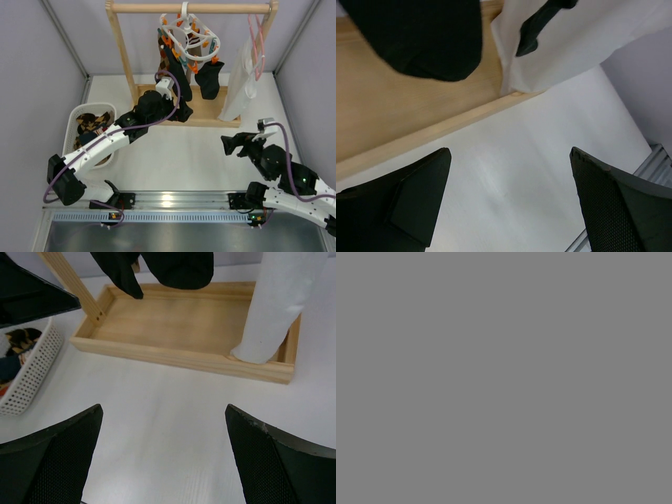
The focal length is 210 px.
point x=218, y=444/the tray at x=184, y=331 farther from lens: The tray at x=184, y=331.
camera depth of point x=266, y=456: 9.0 centimetres.
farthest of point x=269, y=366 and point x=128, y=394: Point x=128, y=394.
